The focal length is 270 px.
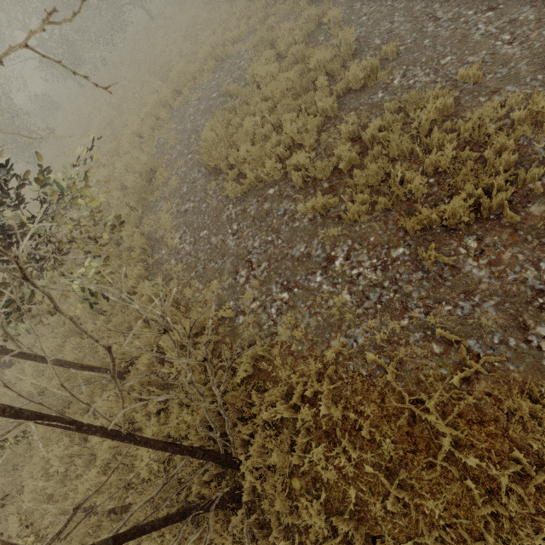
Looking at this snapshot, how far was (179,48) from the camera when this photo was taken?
15.5m

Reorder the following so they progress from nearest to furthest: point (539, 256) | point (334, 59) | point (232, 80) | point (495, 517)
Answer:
1. point (495, 517)
2. point (539, 256)
3. point (334, 59)
4. point (232, 80)

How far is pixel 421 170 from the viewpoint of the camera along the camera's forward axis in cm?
526

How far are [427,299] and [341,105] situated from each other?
18.7 ft

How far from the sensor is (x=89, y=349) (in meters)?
6.90

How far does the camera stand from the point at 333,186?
6102 millimetres

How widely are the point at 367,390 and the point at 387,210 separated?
325 cm

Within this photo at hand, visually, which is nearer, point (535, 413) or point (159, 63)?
point (535, 413)

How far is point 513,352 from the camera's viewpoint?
3.50 metres

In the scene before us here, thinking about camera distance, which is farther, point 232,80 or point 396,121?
point 232,80

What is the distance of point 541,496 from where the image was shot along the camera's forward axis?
2896mm

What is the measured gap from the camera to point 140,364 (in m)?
5.93

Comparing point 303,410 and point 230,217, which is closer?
point 303,410

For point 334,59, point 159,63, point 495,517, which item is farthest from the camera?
point 159,63

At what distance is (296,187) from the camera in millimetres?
6625

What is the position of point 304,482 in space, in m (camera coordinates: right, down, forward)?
(0.46, 3.03, 3.93)

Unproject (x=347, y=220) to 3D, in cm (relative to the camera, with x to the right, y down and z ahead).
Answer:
(152, -104, 548)

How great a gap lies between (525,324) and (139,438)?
5076 millimetres

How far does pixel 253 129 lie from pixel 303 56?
10.9ft

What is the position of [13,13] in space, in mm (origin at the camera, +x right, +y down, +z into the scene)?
(-16325, -16325, 17156)

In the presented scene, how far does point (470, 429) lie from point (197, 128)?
11706 millimetres

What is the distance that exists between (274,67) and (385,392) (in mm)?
9468

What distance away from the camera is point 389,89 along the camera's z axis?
6617 mm
